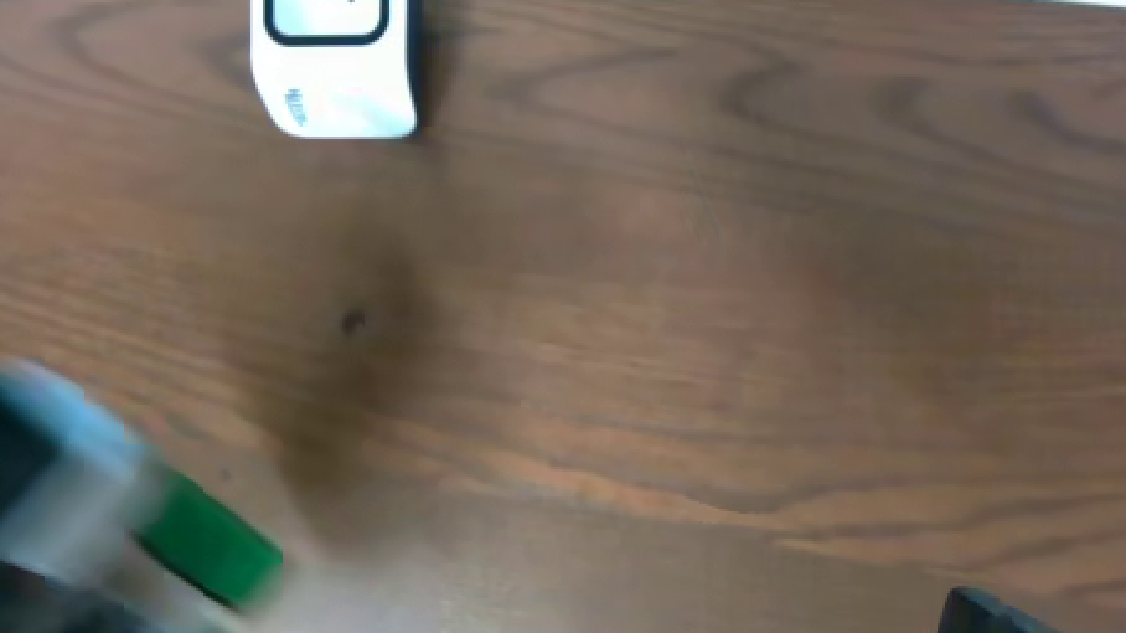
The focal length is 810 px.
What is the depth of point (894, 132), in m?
0.470
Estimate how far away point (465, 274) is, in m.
0.472
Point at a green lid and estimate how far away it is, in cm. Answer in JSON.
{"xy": [204, 544], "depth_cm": 28.4}
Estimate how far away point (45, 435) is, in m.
0.209
